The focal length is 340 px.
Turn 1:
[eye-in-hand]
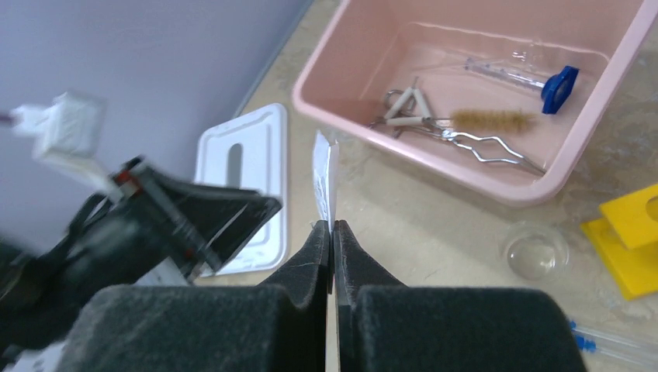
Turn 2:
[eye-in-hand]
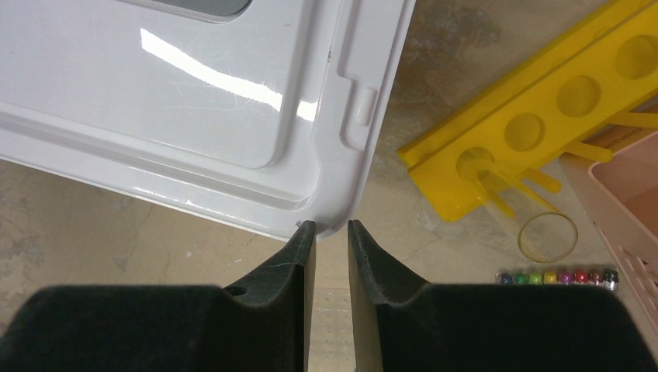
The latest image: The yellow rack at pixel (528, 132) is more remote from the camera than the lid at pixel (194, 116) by 43 millimeters.
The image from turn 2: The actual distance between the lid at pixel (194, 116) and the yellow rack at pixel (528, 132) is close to 179 millimeters.
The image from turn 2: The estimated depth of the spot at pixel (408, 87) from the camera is 277 millimeters.
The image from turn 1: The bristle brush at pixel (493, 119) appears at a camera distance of 403 millimeters.
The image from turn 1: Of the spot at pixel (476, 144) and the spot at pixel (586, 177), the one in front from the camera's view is the spot at pixel (586, 177).
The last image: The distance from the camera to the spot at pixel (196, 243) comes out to 345 millimeters.
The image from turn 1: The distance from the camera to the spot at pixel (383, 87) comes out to 491 millimeters.
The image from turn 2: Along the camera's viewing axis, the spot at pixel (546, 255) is 298 millimeters out.
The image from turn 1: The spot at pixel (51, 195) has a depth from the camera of 557 millimeters.
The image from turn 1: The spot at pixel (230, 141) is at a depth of 631 millimeters.
